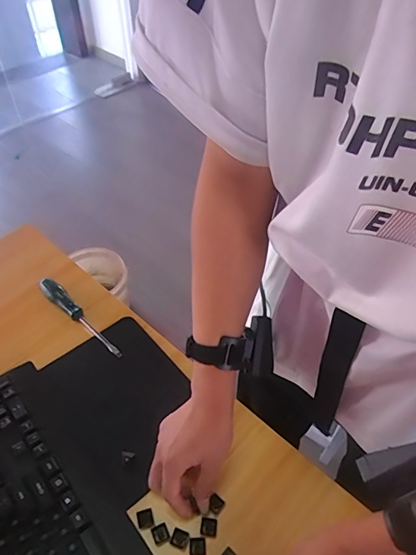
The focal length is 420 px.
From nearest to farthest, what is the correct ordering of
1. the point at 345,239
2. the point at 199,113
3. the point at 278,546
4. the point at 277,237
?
the point at 345,239 < the point at 199,113 < the point at 277,237 < the point at 278,546

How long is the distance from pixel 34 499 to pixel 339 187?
18.48 inches

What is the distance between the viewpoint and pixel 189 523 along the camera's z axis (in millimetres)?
479

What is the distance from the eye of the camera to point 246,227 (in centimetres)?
41.1

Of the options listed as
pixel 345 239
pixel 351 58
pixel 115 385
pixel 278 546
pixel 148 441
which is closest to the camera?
pixel 351 58

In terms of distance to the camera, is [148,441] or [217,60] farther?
[148,441]

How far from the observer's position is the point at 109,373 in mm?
603

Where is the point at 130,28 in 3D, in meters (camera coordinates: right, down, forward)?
(-0.434, -1.390, 2.360)

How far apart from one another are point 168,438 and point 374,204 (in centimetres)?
33.7

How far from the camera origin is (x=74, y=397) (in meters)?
0.570

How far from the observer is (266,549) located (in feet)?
1.542

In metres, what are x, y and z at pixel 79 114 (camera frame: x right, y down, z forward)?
(-0.714, -0.906, 2.346)

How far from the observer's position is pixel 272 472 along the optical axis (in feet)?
1.707

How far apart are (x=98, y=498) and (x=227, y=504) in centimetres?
15.1

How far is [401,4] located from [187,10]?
0.546ft

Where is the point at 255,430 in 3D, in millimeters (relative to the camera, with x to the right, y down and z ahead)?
(63, 202, 555)

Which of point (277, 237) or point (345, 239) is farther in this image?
point (277, 237)

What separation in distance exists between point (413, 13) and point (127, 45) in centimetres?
259.9

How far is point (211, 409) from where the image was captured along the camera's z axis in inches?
18.14

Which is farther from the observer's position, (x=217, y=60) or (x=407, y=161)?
(x=217, y=60)

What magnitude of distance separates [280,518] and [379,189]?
40.3 cm

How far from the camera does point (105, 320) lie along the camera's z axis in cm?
66.8

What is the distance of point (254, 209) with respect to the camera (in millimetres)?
404
